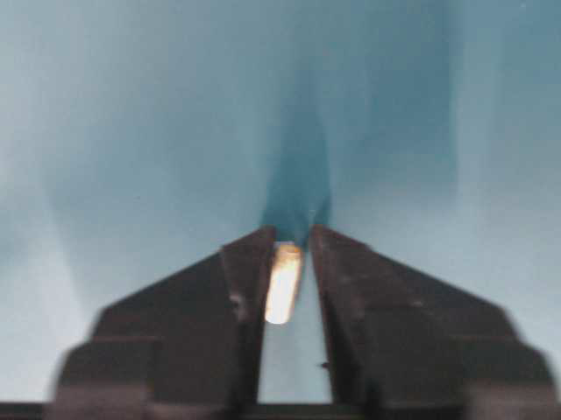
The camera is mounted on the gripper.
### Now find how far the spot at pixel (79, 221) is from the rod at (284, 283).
6 cm.

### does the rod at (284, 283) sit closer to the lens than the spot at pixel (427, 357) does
Nope.

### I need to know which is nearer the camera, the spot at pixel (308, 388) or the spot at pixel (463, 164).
The spot at pixel (463, 164).

